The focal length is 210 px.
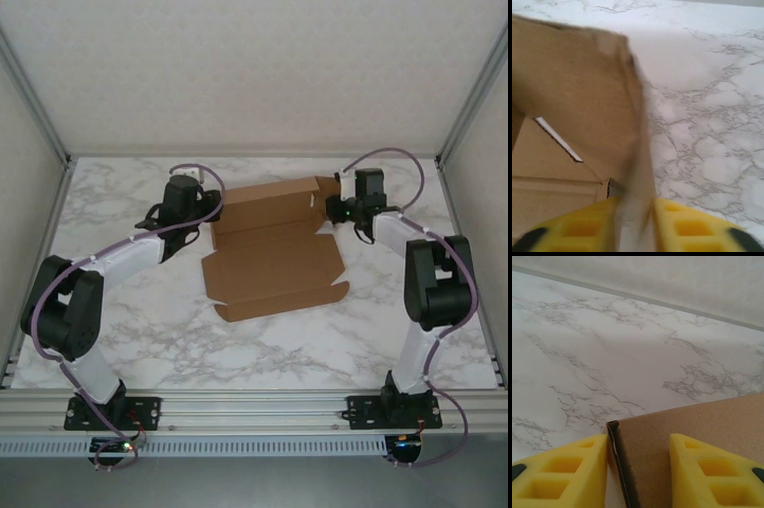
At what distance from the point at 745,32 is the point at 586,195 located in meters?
0.24

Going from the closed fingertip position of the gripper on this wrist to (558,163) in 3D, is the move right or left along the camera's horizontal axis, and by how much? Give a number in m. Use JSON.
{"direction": "left", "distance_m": 0.073}

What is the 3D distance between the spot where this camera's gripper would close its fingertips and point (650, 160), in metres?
0.09

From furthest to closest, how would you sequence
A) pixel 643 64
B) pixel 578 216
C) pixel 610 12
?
1. pixel 610 12
2. pixel 643 64
3. pixel 578 216

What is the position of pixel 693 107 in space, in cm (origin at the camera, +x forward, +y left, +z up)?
(19.9, -5.3, 1.7)

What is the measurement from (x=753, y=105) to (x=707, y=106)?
42 mm

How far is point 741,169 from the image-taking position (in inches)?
6.78

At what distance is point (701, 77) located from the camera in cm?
21.1

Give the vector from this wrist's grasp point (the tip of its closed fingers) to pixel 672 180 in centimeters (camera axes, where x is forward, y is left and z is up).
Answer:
(8.3, -3.0, -1.0)

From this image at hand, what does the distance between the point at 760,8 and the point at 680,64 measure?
0.12 metres

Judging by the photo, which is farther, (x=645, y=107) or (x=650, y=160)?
(x=645, y=107)

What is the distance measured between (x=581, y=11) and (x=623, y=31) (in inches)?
2.86

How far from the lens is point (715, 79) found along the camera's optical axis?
208 millimetres

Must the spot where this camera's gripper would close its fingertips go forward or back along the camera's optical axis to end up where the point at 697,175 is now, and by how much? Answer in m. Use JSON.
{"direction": "forward", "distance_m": 0.082}

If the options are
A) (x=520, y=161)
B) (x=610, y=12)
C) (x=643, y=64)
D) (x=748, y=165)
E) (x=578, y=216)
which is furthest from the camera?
(x=610, y=12)

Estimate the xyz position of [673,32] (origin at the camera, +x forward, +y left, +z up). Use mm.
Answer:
(239, -42, 108)

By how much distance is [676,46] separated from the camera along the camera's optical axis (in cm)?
23.0

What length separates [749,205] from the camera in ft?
0.53

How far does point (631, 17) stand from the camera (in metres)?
0.26

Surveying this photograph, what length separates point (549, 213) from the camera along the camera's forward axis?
17.6 cm

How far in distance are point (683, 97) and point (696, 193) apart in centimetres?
9.2

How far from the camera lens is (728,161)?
0.577ft

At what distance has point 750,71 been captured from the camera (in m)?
0.21

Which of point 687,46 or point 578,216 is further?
point 687,46

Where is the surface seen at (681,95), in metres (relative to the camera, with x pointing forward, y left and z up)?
(0.206, -0.043, 0.030)

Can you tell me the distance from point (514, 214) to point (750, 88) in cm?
24.7

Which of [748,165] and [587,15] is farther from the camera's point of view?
[587,15]
